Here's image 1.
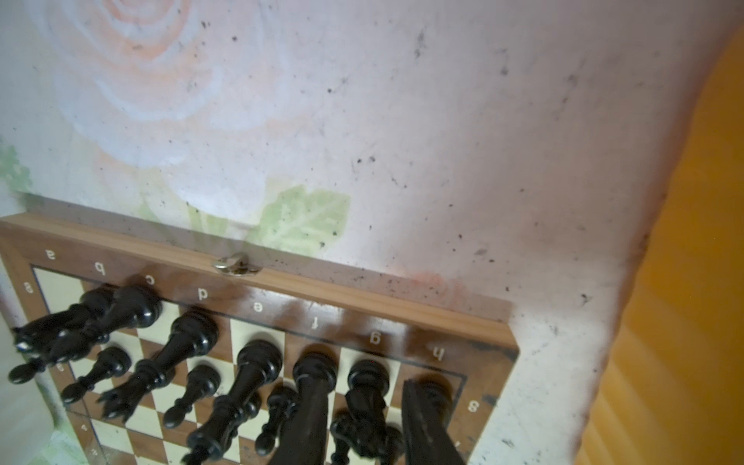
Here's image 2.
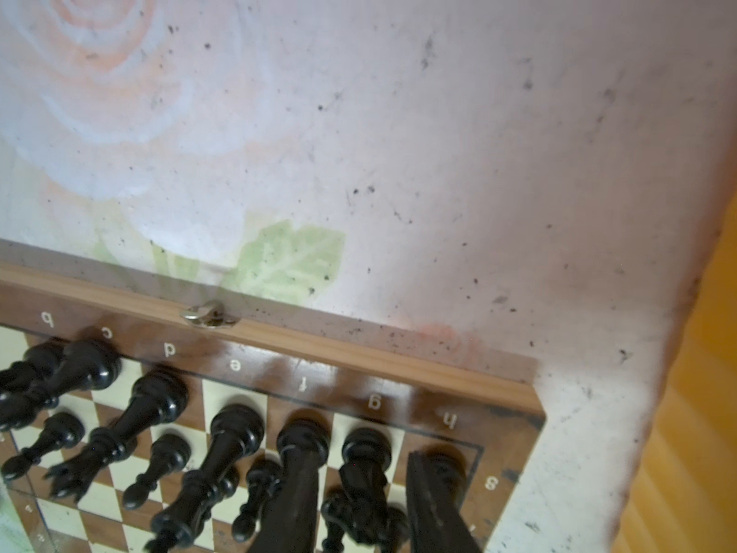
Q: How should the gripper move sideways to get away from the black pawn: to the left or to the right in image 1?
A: Right.
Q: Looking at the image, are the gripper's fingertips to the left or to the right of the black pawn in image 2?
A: Right.
